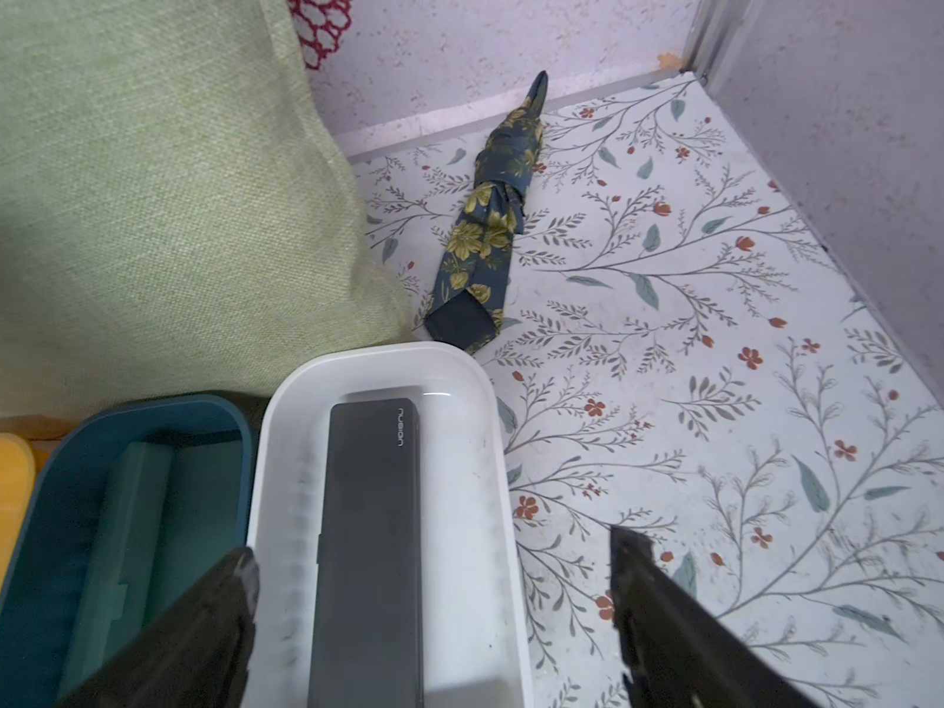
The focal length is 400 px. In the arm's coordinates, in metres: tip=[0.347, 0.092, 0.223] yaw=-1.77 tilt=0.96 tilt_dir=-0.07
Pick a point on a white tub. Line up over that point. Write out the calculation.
White tub: pixel (475, 650)
Going straight down, the gripper lands at: (484, 571)
Gap right in the picture: about -0.009 m
Gap up in the picture: about -0.044 m
Picture right, in the arm's axes = (cos(yaw), sin(yaw)) = (cos(-1.77), sin(-1.77)) = (-0.198, -0.980)
Picture up, in the arm's axes = (-sin(yaw), cos(yaw)) = (0.980, -0.198)
Move = gap right * picture right + gap up * picture up = -0.009 * (-0.198, -0.980) + (-0.044) * (0.980, -0.198) = (-0.041, 0.018) m
New position = tip + move = (0.347, 0.092) + (-0.041, 0.018) = (0.306, 0.110) m
Distance to move = sqrt((-0.041)^2 + 0.018^2) = 0.045 m
Lined up before moving (within 0.02 m)? 0.045 >= 0.02, so no
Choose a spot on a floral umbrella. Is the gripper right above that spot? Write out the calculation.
Floral umbrella: pixel (464, 320)
Going straight down, the gripper lands at: (484, 571)
Gap right in the picture: about -0.010 m
Gap up in the picture: about 0.185 m
Picture right, in the arm's axes = (cos(yaw), sin(yaw)) = (cos(-1.77), sin(-1.77)) = (-0.198, -0.980)
Picture up, in the arm's axes = (-sin(yaw), cos(yaw)) = (0.980, -0.198)
Move = gap right * picture right + gap up * picture up = -0.010 * (-0.198, -0.980) + 0.185 * (0.980, -0.198) = (0.183, -0.027) m
New position = tip + move = (0.347, 0.092) + (0.183, -0.027) = (0.530, 0.065) m
Distance to move = sqrt(0.183^2 + (-0.027)^2) = 0.185 m
Lined up (within 0.02 m)? 0.185 >= 0.02, so no
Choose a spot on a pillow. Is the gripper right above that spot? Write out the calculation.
Pillow: pixel (117, 222)
Going straight down, the gripper lands at: (484, 571)
Gap right in the picture: about -0.162 m
Gap up in the picture: about 0.139 m
Picture right, in the arm's axes = (cos(yaw), sin(yaw)) = (cos(-1.77), sin(-1.77)) = (-0.198, -0.980)
Picture up, in the arm's axes = (-sin(yaw), cos(yaw)) = (0.980, -0.198)
Move = gap right * picture right + gap up * picture up = -0.162 * (-0.198, -0.980) + 0.139 * (0.980, -0.198) = (0.168, 0.131) m
New position = tip + move = (0.347, 0.092) + (0.168, 0.131) = (0.515, 0.223) m
Distance to move = sqrt(0.168^2 + 0.131^2) = 0.213 m
Lined up (within 0.02 m)? 0.213 >= 0.02, so no
